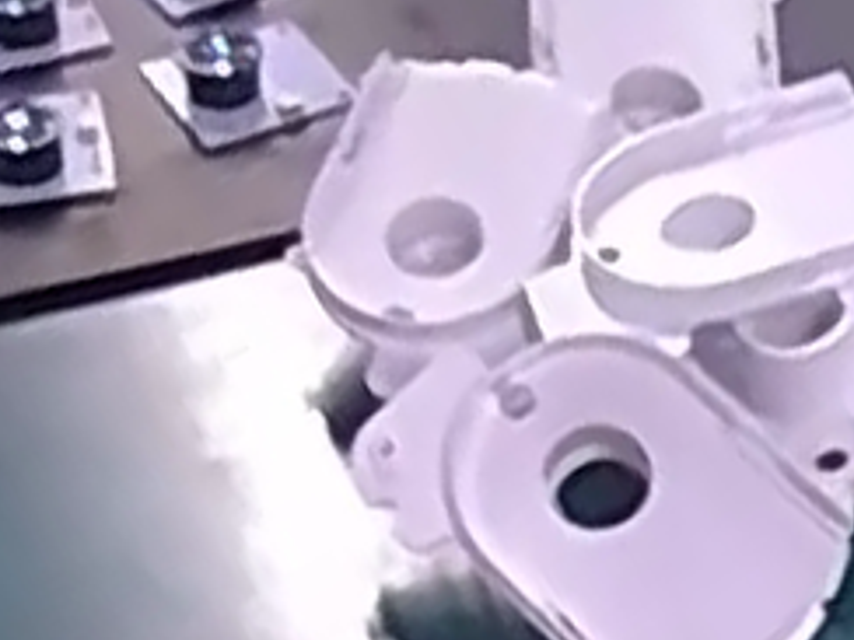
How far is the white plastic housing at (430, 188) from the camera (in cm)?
58.7
